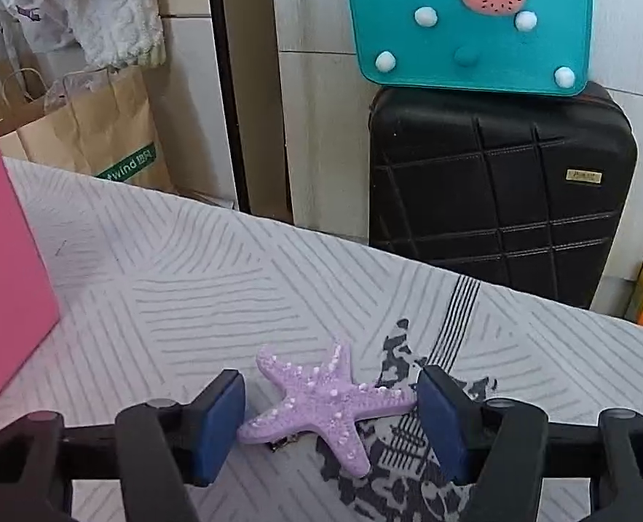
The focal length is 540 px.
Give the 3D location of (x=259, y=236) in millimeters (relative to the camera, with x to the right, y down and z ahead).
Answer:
(-26, -10, 225)

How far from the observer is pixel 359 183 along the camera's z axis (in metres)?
0.995

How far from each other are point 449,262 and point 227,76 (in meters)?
0.399

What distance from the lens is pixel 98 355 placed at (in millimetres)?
181

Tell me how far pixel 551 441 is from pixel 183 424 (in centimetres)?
6.8

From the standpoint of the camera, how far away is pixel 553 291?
735 mm

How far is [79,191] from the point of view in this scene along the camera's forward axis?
260mm

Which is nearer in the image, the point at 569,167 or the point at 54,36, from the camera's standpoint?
the point at 569,167

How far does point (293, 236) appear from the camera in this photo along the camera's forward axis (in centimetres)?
22.3

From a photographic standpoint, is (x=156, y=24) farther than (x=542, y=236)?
Yes

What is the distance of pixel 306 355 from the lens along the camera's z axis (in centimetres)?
17.9

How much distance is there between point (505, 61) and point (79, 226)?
550 millimetres

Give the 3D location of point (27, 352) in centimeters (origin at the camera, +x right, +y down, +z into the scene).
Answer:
(-11.0, 3.4, 18.0)

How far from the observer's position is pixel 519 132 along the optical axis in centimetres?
61.3

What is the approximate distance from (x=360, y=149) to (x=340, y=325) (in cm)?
79.5

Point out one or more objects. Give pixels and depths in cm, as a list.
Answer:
- teal felt bag (472, 8): 56.0 cm
- black suitcase (501, 190): 65.7 cm
- purple starfish (322, 402): 15.0 cm

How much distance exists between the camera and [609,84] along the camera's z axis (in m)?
0.732

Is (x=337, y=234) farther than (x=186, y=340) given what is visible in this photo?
Yes
